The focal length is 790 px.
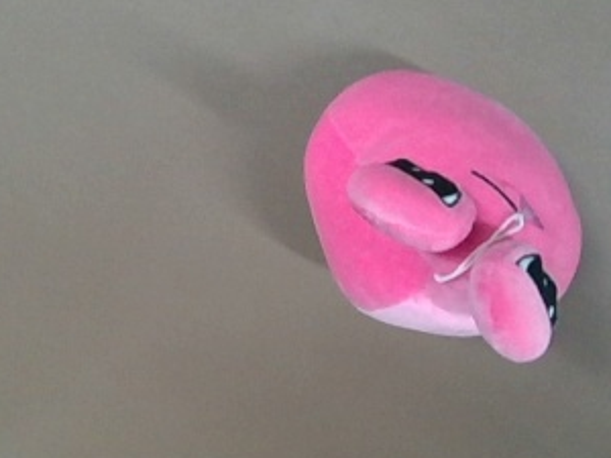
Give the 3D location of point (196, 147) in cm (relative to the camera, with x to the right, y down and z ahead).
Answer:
(-8.0, -5.9, 57.8)

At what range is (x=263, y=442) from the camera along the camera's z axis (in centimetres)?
62.9

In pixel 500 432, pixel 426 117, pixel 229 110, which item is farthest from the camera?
pixel 500 432

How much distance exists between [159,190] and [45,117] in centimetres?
10.1

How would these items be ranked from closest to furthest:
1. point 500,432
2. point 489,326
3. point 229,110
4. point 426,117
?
point 489,326 < point 426,117 < point 229,110 < point 500,432

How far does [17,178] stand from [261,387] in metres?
0.250

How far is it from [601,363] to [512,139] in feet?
0.725

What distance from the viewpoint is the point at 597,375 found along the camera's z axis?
23.25 inches

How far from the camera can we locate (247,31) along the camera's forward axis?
0.556m

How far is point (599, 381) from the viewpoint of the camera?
592mm

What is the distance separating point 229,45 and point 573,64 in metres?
0.234

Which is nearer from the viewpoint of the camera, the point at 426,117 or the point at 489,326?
the point at 489,326

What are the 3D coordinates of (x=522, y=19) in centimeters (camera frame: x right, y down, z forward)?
(14.3, -13.9, 53.9)

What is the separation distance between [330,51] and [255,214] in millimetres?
128

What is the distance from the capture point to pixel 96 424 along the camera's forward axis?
639 mm

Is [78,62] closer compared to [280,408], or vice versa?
[78,62]

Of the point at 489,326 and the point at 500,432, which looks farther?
the point at 500,432

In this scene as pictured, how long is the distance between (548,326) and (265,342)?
10.46 inches

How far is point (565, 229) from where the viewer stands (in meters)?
0.470

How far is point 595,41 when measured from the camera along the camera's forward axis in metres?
0.538

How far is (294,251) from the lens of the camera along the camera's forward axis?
0.590 metres

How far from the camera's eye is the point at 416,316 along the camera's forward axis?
0.452m

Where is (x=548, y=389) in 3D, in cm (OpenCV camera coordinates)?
(18.2, 12.1, 59.6)
